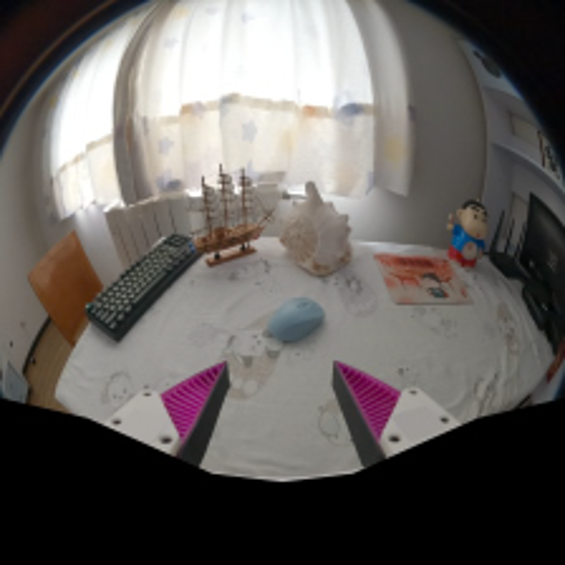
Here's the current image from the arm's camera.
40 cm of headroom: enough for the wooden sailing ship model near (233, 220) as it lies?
yep
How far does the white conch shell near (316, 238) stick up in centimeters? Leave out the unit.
14.4
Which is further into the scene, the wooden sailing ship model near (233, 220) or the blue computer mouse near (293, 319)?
wooden sailing ship model
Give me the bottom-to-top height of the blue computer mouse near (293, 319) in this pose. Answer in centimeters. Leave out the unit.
3.7
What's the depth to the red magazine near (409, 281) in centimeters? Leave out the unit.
47.2
